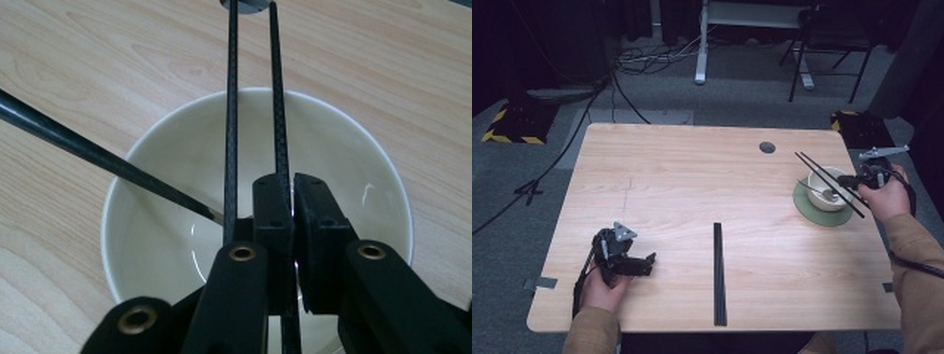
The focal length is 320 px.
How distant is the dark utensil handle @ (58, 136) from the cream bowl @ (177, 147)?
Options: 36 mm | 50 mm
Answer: 50 mm
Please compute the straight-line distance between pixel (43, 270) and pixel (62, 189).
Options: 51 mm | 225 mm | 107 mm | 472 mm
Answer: 51 mm
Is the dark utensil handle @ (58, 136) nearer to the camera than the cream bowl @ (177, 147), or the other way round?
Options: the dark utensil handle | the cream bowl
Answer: the dark utensil handle
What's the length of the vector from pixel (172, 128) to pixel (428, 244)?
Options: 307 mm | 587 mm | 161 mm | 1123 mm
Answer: 161 mm
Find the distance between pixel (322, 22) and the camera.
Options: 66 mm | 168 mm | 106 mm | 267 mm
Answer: 267 mm
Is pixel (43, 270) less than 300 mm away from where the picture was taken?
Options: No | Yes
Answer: Yes
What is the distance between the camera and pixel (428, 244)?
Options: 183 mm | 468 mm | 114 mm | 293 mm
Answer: 183 mm
